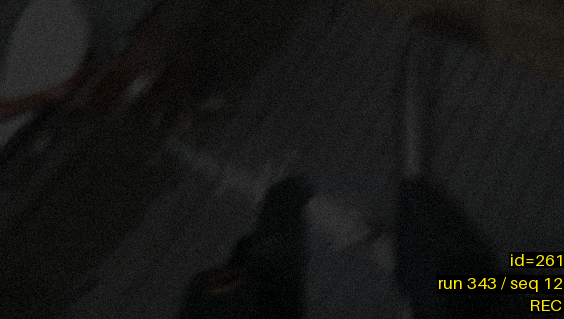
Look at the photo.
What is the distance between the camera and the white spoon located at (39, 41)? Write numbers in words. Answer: Twenty-three centimetres
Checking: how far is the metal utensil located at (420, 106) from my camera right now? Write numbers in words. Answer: Twenty centimetres
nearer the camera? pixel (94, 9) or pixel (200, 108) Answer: Pixel (200, 108)
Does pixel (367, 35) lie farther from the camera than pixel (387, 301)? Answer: Yes
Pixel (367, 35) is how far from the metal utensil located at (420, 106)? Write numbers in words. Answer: Five centimetres
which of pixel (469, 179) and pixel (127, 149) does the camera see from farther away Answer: Pixel (469, 179)
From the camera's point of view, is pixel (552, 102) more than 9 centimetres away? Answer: Yes
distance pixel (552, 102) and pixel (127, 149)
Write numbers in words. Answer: Eighteen centimetres
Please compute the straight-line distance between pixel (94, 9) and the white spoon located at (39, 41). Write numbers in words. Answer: Five centimetres
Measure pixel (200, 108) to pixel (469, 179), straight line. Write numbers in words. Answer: Twelve centimetres
